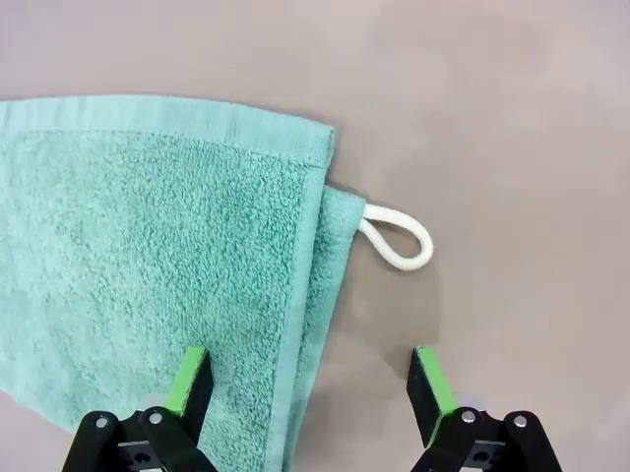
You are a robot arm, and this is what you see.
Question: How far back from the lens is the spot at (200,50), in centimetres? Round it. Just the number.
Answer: 12

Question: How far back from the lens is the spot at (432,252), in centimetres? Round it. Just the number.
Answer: 13

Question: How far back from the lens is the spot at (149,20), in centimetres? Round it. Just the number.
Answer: 12

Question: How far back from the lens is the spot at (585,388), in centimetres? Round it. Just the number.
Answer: 14

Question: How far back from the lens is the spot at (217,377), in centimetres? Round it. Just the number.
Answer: 15

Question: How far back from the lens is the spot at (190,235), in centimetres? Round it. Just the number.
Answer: 14

